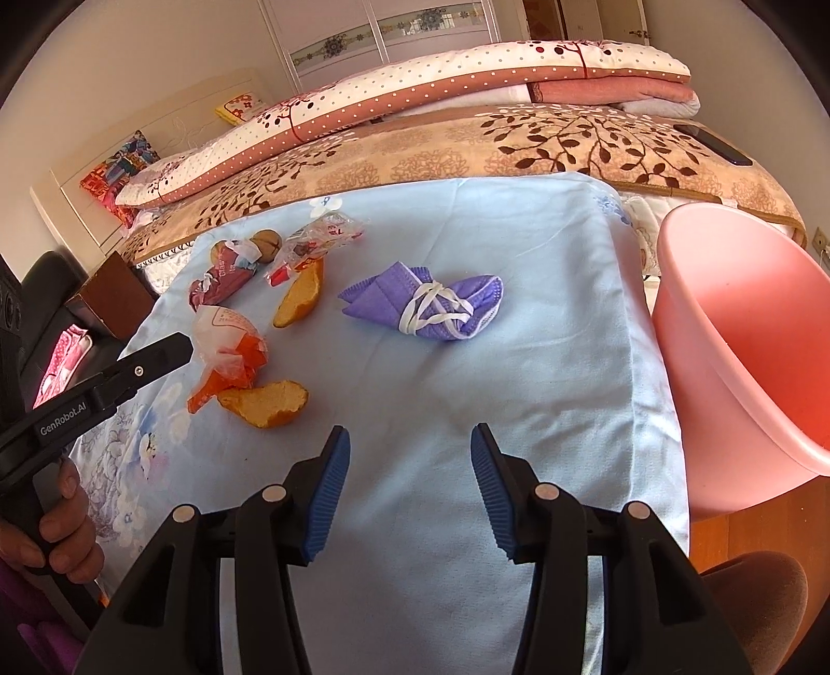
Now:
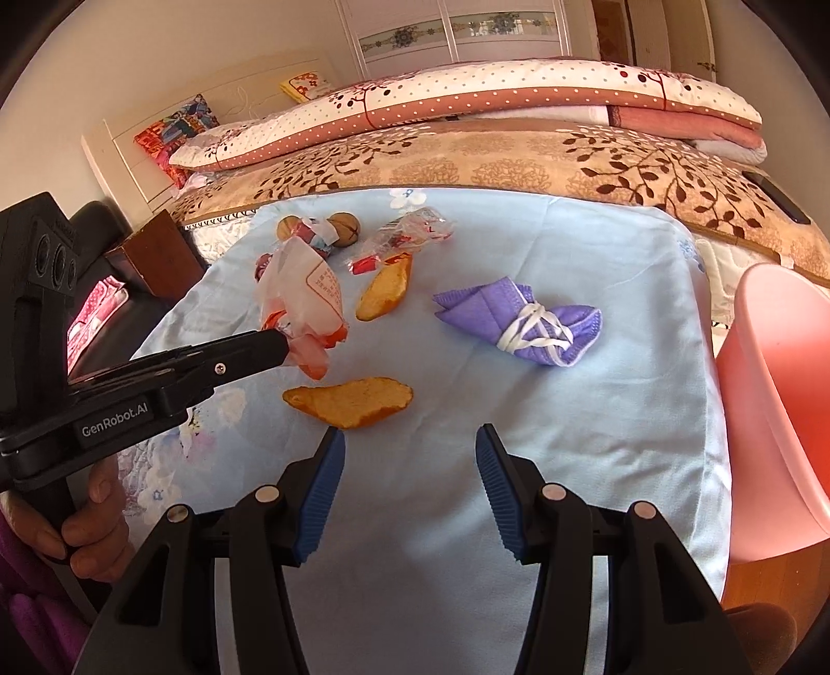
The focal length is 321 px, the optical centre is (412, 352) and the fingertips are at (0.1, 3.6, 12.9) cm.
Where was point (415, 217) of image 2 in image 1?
[319, 222]
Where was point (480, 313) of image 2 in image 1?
[378, 301]
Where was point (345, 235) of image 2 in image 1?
[268, 251]
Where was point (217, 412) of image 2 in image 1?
[168, 434]
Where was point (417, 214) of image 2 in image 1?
[321, 220]
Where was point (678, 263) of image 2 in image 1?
[594, 219]
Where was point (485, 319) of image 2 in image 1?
[384, 306]
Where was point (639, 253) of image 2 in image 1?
[552, 217]
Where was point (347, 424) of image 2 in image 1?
[261, 424]
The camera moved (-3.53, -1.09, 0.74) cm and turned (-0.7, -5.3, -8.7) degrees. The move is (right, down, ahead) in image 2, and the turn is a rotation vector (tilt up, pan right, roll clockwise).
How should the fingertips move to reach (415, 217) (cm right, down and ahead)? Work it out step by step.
Match in image 1: (319, 222)
Lens distortion: too large to triangulate
Depth: about 21.3 cm
Right of the camera: about 0.3 cm
Down from the camera: about -9.6 cm
Offset = (right, down, depth) - fingertips = (0.3, -9.6, 21.3) - (0.1, 3.6, 12.9) = (0.2, -13.2, 8.4) cm
Between the fingers? no
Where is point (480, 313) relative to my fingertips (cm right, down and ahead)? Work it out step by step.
Match in image 1: (378, 301)
Lens distortion: small
Without the rotation = (378, 301) rotated by (0.7, 5.3, 8.7) degrees = (416, 295)
Shift in x = 416 - 480 = -64 px
Pixels from centre = 416 - 412 = 4 px
Depth = (focal length * move right - pixels from centre * move ahead) / shift = (321 * (-3.53) - 4 * 0.74) / (-64) = (-1133.13 - 2.96) / (-64) = -1136.09 / (-64) = 17.8 cm
Right of the camera = (x - centre x) * depth / focal length = (480 - 412) * 17.8 / 321 = 3.8 cm
Down from the camera = (y - centre y) * depth / focal length = (313 - 352) * 17.8 / 321 = -2.2 cm
Offset = (right, down, depth) - fingertips = (3.8, -2.2, 17.8) - (0.1, 3.6, 12.9) = (3.7, -5.8, 4.9) cm
Between the fingers? no
